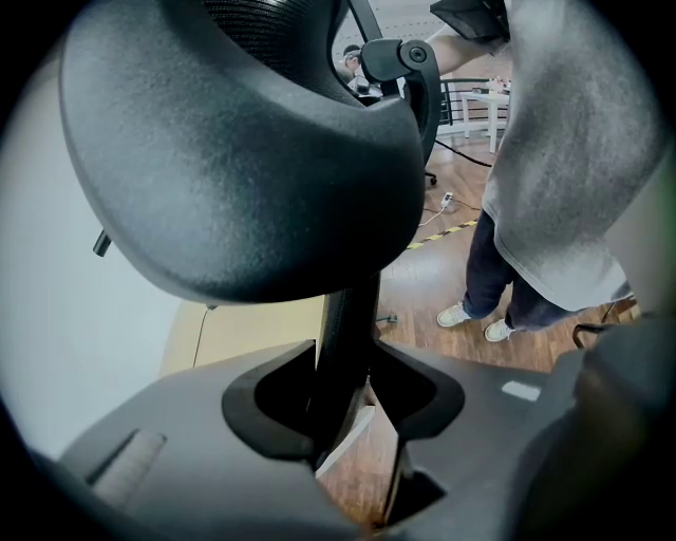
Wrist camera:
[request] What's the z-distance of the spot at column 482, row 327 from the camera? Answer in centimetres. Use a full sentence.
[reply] Relative to the camera, the spot at column 482, row 327 sits at a depth of 68.0 centimetres.
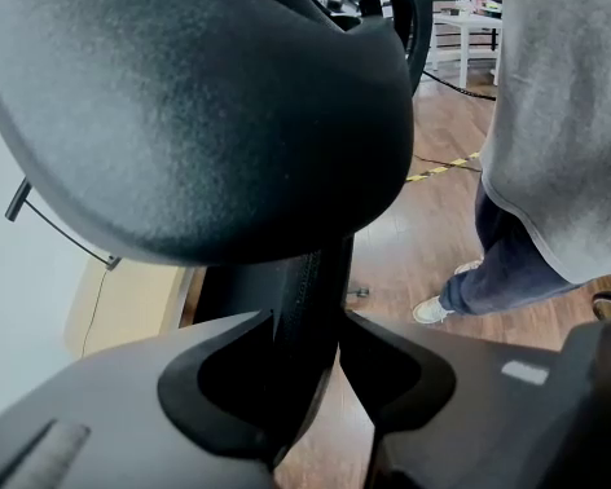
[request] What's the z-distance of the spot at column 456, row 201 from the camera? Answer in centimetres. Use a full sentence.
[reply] Relative to the camera, the spot at column 456, row 201 sits at a depth of 96.7 centimetres.
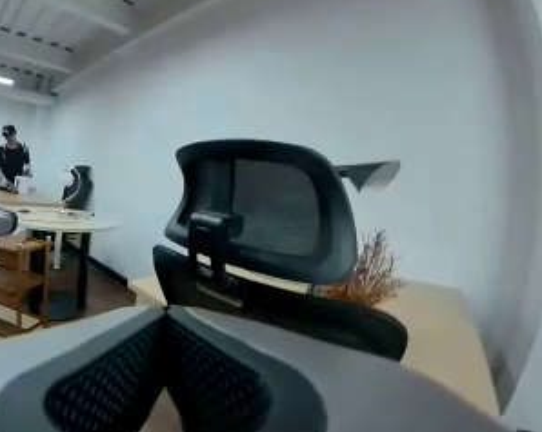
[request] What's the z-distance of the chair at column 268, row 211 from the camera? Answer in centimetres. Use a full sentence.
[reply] Relative to the camera, the chair at column 268, row 211 sits at a depth of 39.2 centimetres.
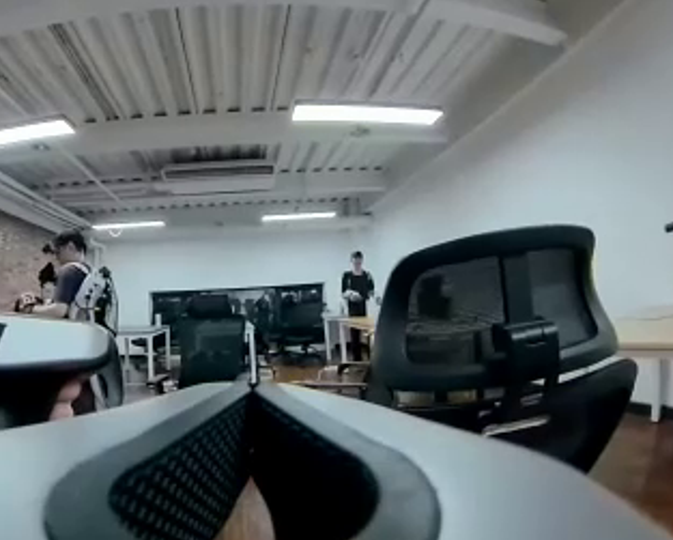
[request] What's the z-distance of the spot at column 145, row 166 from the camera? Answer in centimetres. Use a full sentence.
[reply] Relative to the camera, the spot at column 145, row 166 sits at a depth of 341.6 centimetres.
